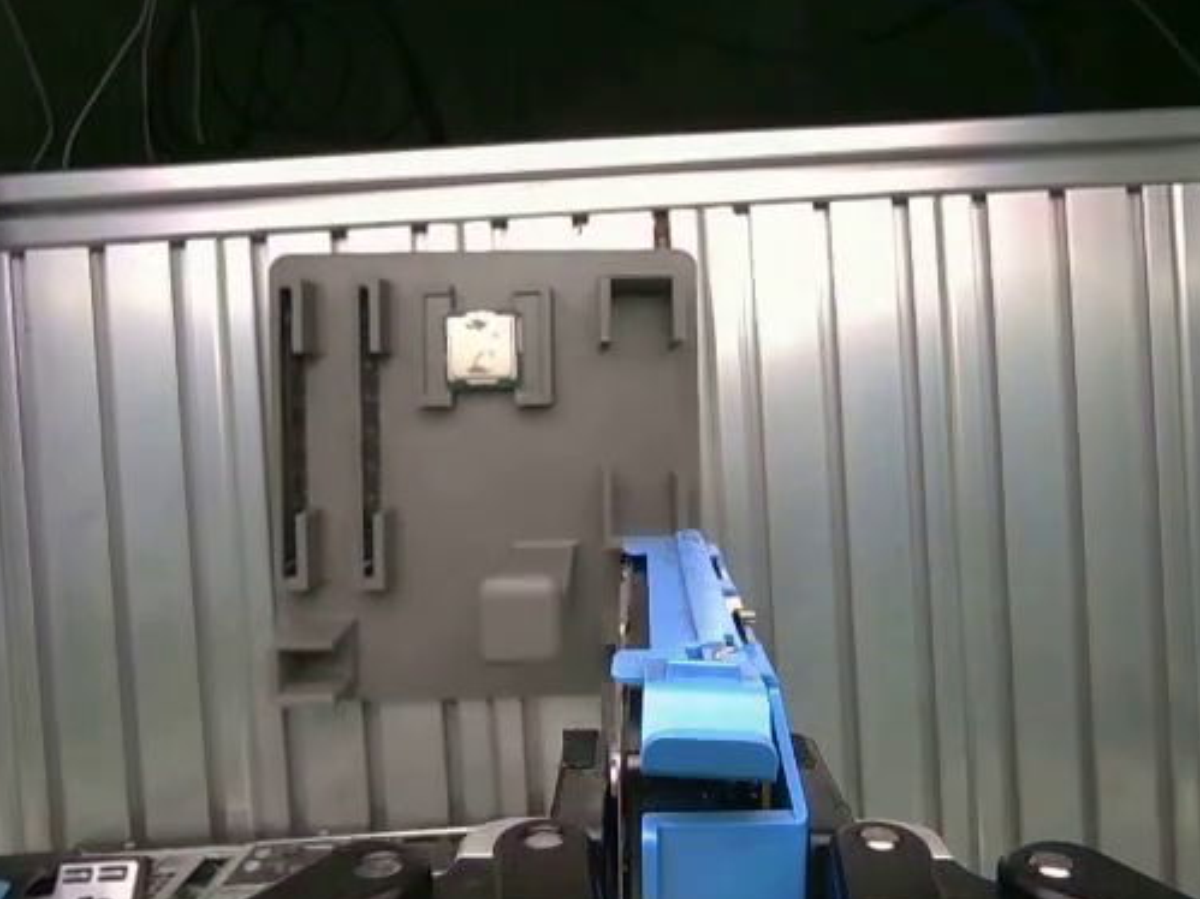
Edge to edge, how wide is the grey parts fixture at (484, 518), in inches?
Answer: Just about 7.9in.
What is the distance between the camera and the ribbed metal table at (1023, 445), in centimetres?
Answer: I'd estimate 47.7cm.
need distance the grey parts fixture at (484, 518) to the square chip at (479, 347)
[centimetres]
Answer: 8.4cm or so.
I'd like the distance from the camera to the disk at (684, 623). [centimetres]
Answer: Its depth is about 17.2cm.
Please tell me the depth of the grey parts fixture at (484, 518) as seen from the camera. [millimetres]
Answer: Close to 466mm.
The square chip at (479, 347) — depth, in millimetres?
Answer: 451mm, roughly.
